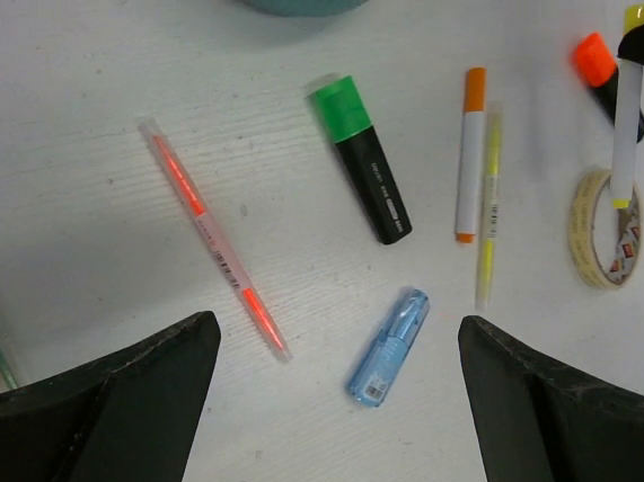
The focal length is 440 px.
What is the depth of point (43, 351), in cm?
22.0
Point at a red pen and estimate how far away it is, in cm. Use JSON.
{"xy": [212, 239], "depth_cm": 24.5}
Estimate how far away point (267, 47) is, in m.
0.251
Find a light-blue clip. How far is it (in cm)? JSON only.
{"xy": [387, 363], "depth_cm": 29.6}
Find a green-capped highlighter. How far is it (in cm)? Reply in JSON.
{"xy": [363, 158], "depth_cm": 26.9}
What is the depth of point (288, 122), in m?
0.261
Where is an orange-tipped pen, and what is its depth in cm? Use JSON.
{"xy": [470, 152], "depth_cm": 31.6}
